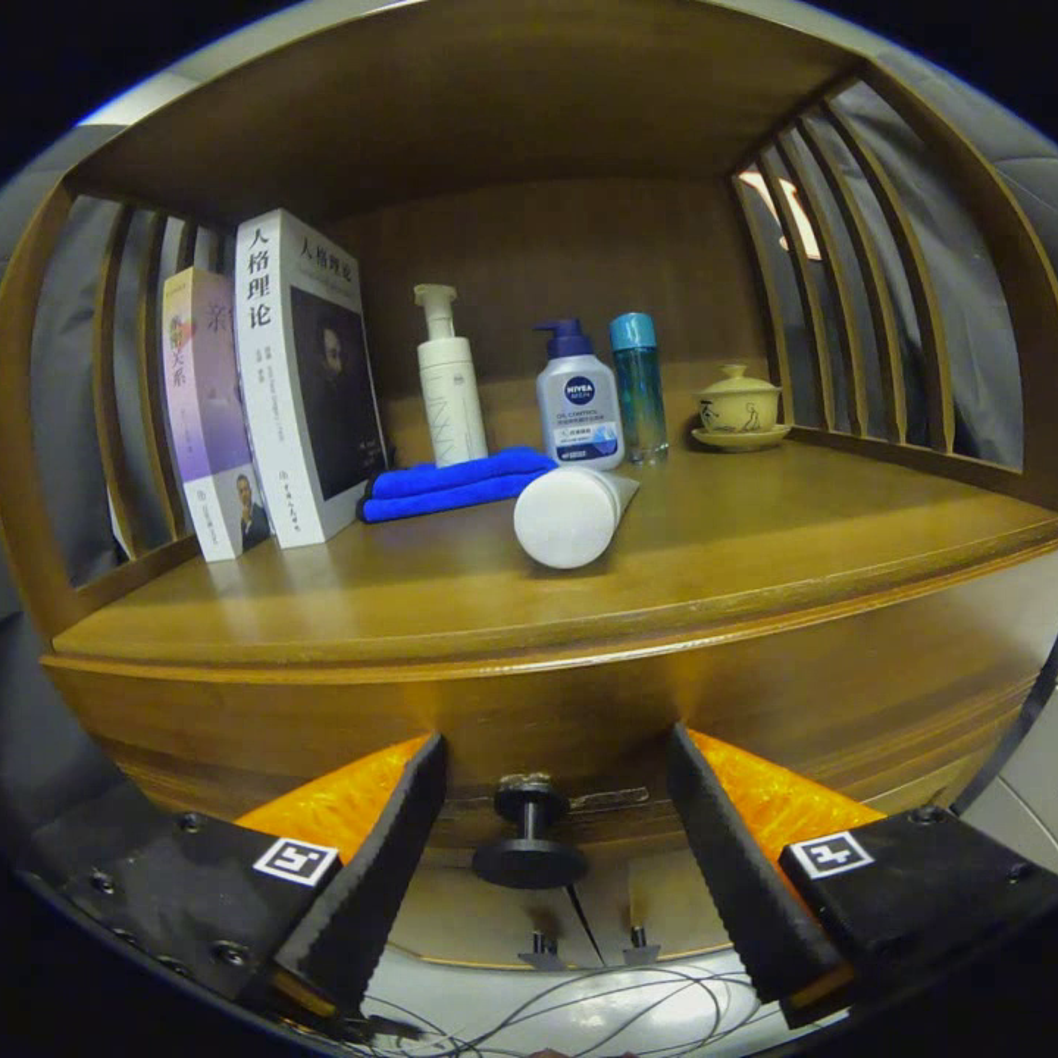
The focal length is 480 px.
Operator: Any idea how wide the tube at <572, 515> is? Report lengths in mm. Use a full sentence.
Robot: The tube at <572, 515> is roughly 37 mm across.
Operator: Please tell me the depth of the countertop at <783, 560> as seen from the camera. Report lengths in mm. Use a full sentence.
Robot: The distance from the camera to the countertop at <783, 560> is 159 mm.
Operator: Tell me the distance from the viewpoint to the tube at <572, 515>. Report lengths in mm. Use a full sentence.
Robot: Along the camera's viewing axis, the tube at <572, 515> is 167 mm out.
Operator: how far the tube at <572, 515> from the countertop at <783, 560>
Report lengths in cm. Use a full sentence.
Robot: Going straight from the tube at <572, 515> to the countertop at <783, 560> covers 7.8 cm.
